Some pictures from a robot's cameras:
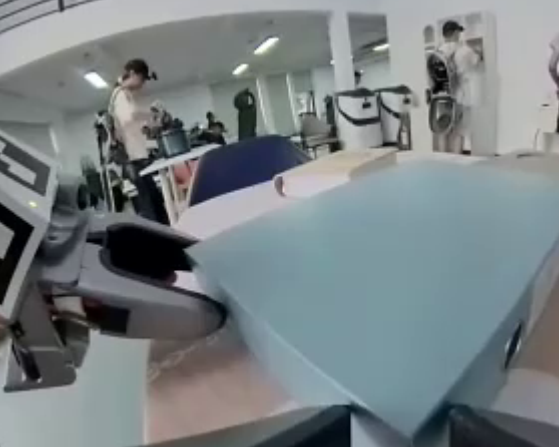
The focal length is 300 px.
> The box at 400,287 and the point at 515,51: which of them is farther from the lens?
The point at 515,51.
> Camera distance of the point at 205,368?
21 cm.
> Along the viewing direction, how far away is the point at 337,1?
404 cm.
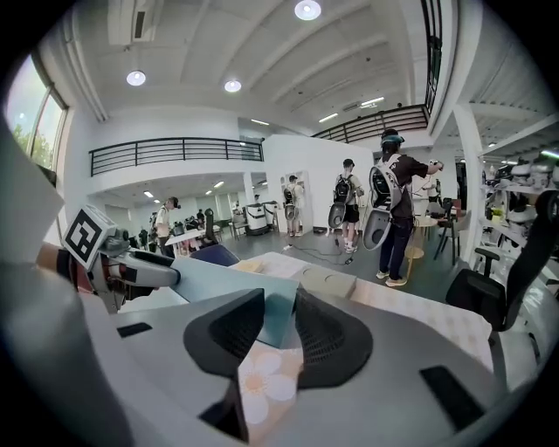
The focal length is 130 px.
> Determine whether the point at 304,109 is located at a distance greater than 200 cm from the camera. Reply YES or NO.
YES.
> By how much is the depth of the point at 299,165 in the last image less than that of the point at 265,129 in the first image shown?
341 cm.
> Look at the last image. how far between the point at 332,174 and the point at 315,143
103 cm.
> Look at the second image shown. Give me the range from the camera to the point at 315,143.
335 cm.
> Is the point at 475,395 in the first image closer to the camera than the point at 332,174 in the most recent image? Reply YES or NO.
YES.
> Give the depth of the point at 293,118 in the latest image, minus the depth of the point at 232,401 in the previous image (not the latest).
590 cm.
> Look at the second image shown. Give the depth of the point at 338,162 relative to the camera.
309 cm.
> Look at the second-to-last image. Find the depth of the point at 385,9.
416 cm.
